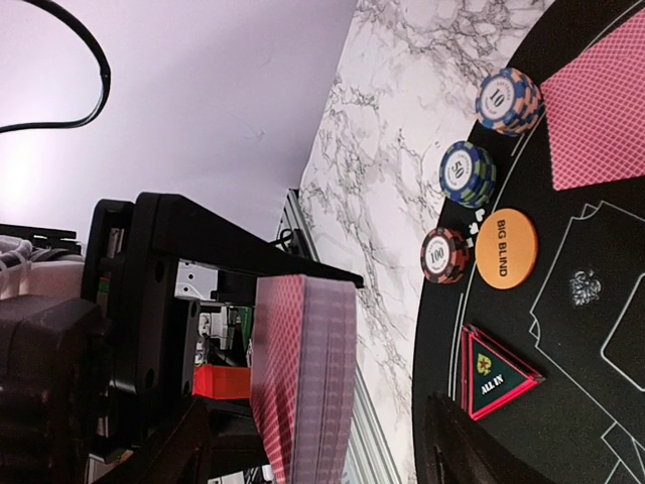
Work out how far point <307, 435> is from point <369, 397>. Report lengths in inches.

11.0

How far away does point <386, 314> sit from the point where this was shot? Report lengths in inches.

12.6

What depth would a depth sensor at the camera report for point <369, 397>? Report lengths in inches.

12.9

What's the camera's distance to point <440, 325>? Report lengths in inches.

9.6

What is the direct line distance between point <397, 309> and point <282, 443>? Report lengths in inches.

9.2

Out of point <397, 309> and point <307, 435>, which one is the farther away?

point <397, 309>

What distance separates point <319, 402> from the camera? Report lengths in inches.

3.2

